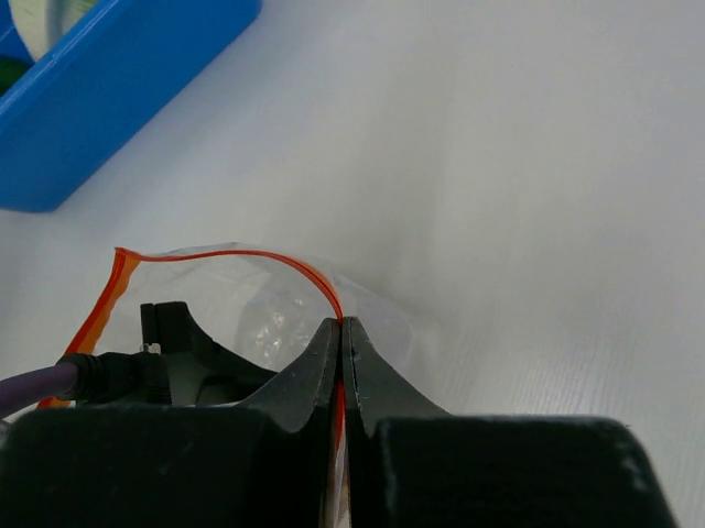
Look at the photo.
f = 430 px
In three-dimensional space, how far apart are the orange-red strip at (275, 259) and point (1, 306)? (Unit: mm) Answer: About 324 millimeters apart.
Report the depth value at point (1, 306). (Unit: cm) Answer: Looks like 45.7 centimeters.
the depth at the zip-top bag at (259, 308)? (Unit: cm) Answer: Close to 36.9 centimeters.
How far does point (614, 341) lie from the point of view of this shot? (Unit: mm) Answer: 305 millimeters or so.
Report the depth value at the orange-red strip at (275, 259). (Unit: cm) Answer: 37.5 centimeters, roughly.
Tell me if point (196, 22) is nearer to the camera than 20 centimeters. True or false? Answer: false
